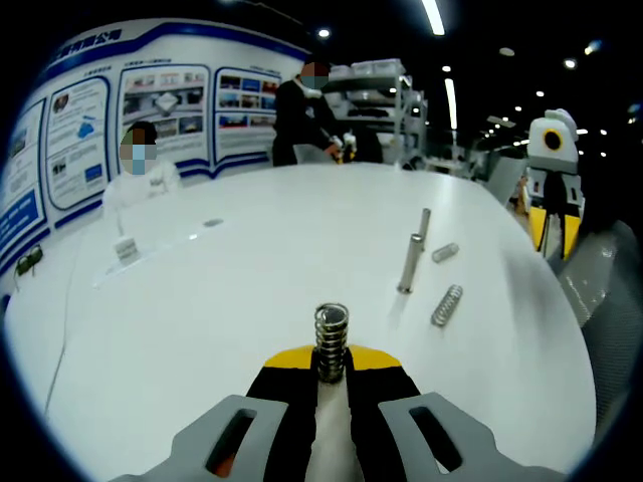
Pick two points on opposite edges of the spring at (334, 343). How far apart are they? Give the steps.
Real span ~ 1.4 cm
Opposite edges: (316, 343), (346, 343)
Span in pixels = 346 - 316 = 30 px
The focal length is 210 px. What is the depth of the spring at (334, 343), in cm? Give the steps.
Depth = focal length * real span / span in pixels = 210 * 1.4 / 30 = 9.8 cm
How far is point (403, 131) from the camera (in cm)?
247.6
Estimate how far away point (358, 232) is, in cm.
32.5
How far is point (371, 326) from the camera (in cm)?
15.8
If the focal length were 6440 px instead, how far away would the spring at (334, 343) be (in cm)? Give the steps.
Depth = focal length * real span / span in pixels = 6440 * 1.4 / 30 = 300.5 cm
